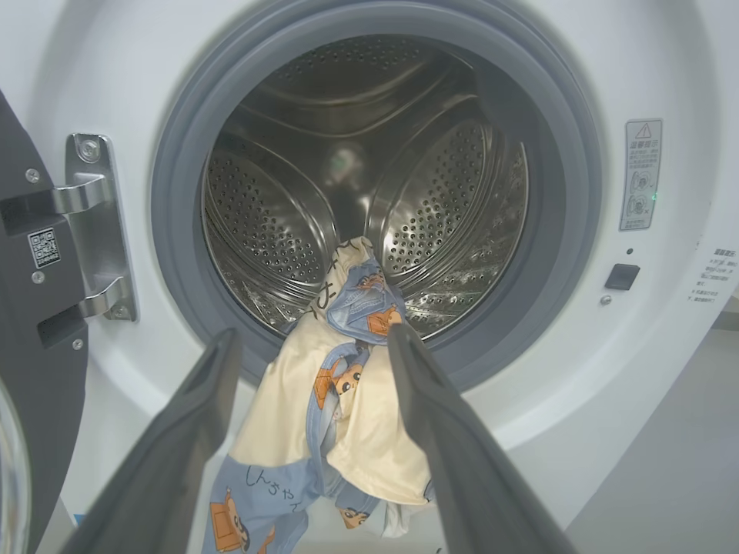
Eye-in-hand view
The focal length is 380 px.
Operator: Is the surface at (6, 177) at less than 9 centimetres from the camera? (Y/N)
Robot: N
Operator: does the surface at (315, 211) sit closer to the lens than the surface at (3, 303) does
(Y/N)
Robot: N
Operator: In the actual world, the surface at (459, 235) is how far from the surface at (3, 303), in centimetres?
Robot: Around 57.4 centimetres.
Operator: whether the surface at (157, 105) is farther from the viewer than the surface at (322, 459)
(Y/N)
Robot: N
